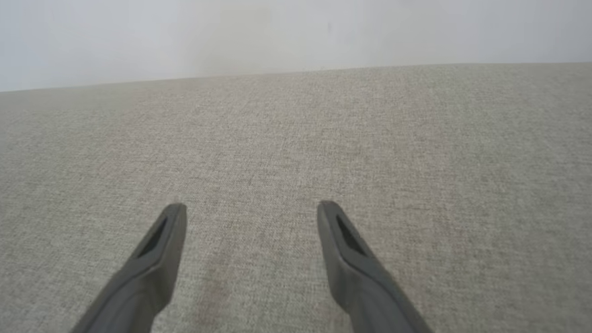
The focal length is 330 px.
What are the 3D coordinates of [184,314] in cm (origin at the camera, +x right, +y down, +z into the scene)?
(-4.2, 5.5, 11.4)

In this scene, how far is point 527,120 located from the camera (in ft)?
0.655

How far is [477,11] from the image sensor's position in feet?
1.328

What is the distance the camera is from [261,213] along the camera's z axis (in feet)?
0.502

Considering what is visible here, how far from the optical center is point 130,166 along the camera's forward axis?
196mm

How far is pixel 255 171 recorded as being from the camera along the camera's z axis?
18.0cm

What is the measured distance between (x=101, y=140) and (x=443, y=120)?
226 mm

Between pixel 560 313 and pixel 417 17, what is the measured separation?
1.271ft

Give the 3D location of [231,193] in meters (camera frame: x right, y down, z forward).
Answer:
(-0.034, 0.014, 0.168)

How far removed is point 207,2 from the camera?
17.72 inches

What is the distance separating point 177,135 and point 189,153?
2.8cm

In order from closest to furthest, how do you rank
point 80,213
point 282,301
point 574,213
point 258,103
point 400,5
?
point 282,301
point 574,213
point 80,213
point 258,103
point 400,5

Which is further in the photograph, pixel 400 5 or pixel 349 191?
pixel 400 5

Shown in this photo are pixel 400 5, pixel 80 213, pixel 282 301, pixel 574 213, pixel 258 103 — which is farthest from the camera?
pixel 400 5

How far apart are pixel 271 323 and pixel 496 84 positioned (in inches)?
9.06

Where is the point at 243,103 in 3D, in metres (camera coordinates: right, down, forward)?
(-0.041, -0.048, 0.256)

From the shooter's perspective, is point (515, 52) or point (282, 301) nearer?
point (282, 301)

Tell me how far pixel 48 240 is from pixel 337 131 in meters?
0.168

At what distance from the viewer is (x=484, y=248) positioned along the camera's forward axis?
0.128m

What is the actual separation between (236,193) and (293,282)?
0.200 feet

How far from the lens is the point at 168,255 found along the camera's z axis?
84 mm

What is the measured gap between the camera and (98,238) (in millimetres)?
148
